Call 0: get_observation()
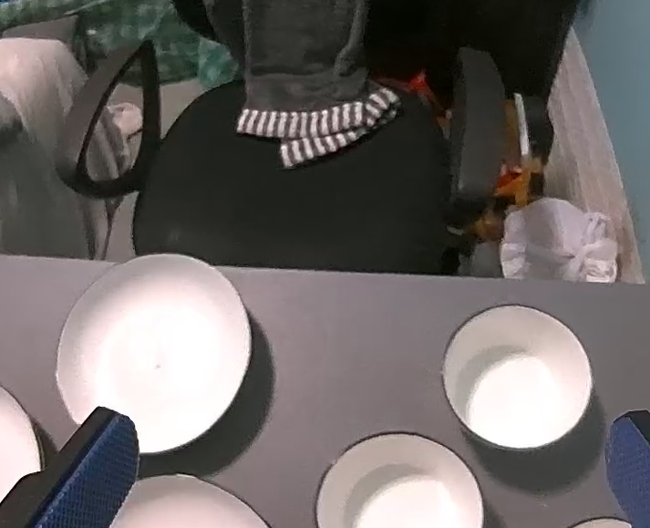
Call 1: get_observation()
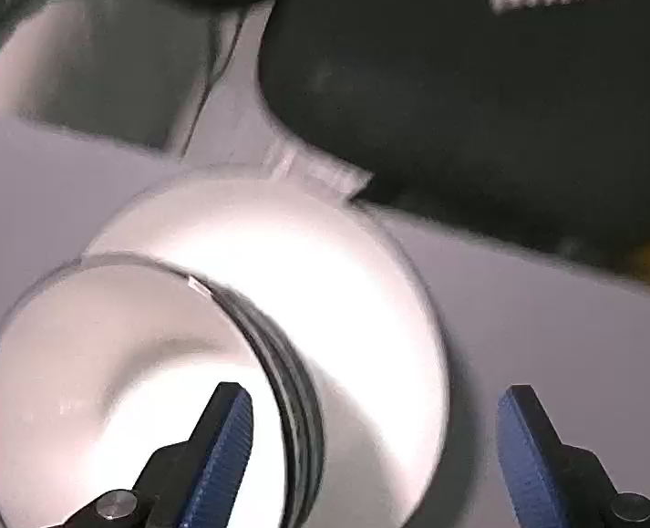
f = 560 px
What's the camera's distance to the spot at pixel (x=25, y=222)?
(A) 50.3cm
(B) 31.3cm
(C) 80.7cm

(B)

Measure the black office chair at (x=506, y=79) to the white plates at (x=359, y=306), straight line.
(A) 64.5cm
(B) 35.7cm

(B)

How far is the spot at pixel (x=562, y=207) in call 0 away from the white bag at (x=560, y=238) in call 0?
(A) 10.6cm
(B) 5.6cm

(B)

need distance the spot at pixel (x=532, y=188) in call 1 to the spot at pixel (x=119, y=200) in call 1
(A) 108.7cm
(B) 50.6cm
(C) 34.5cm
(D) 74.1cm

(C)

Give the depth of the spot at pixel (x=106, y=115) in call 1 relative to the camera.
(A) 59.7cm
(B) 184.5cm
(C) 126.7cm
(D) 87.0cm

(D)

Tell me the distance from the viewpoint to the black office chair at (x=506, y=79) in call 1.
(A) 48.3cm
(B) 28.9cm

(A)

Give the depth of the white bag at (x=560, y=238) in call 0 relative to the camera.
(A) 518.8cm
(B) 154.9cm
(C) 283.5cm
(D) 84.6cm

(D)

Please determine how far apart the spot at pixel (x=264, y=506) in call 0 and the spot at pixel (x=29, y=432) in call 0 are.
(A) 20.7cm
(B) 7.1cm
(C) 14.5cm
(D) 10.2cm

(A)

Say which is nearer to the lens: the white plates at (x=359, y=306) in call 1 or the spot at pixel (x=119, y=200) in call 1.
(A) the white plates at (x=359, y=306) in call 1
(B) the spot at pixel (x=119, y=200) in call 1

(A)

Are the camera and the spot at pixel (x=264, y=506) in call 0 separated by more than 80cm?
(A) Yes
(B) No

(B)

